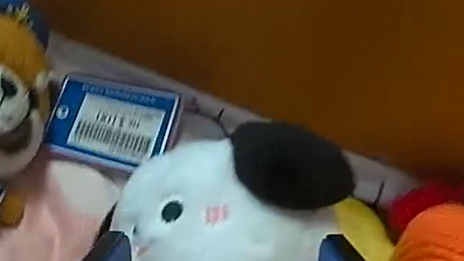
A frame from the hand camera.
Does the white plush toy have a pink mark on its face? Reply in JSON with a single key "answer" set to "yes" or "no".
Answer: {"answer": "yes"}
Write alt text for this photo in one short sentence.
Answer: A white plush toy with a black ear sits among other soft toys beside a blue-edged barcode tag.
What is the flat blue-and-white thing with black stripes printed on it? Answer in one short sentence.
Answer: It is a tag or label with a barcode.
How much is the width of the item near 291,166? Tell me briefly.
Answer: Approximately 3.5 cm.
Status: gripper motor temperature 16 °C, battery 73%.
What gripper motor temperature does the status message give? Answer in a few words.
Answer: 16 °C
